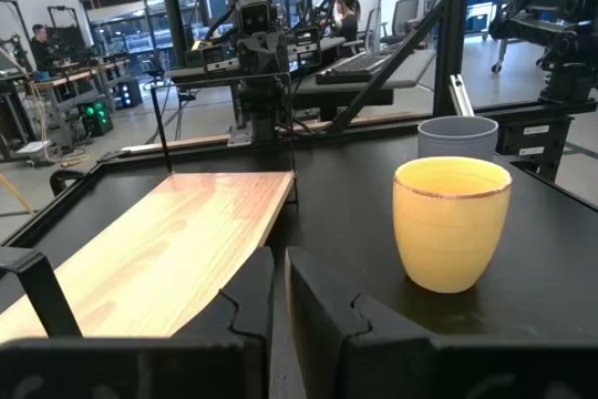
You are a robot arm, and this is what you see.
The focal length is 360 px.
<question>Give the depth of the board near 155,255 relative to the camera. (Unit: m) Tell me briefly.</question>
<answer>The depth of the board near 155,255 is 0.38 meters.</answer>
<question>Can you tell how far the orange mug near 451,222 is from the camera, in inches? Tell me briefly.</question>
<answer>The estimated depth of the orange mug near 451,222 from the camera is 11 inches.</answer>
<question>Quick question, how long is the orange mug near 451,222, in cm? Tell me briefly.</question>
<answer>Tip to tip, the orange mug near 451,222 measures about 13 centimeters.</answer>
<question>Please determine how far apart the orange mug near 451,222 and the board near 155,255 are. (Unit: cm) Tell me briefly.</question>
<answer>The orange mug near 451,222 and the board near 155,255 are 28 centimeters apart.</answer>
